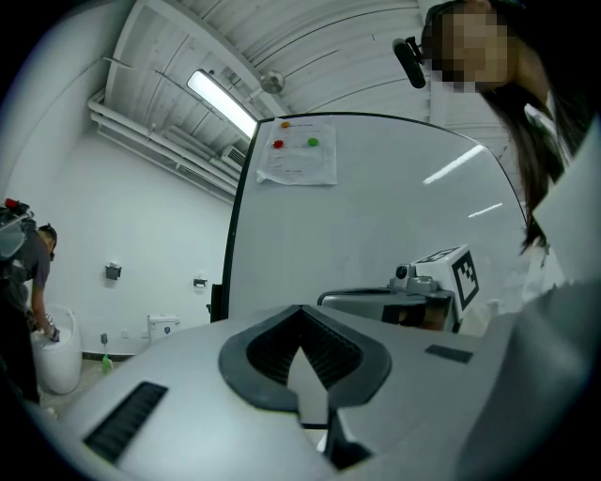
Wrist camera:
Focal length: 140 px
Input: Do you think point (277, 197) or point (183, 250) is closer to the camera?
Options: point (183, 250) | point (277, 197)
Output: point (277, 197)
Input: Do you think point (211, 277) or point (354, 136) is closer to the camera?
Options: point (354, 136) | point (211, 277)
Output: point (354, 136)
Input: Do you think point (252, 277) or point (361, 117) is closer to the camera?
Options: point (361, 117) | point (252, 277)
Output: point (252, 277)
